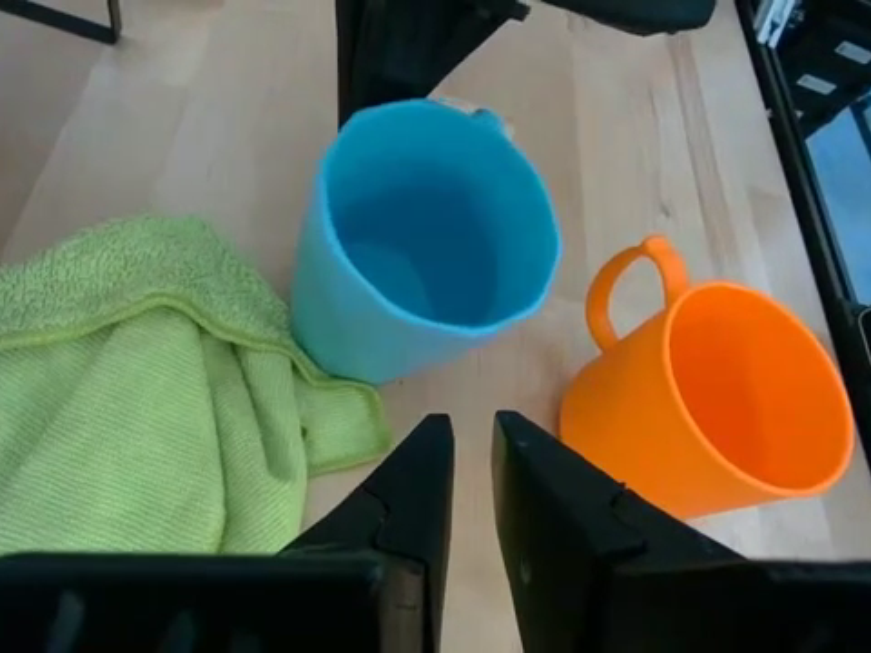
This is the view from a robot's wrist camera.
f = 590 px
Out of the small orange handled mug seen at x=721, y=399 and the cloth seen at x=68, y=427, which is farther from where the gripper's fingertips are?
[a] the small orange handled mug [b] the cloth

[a]

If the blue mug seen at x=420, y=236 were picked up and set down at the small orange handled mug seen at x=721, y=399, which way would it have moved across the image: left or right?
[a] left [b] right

[b]

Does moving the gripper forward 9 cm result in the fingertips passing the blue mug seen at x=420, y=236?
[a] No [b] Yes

[a]

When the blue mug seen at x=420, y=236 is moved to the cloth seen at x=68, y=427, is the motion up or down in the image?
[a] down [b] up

[a]

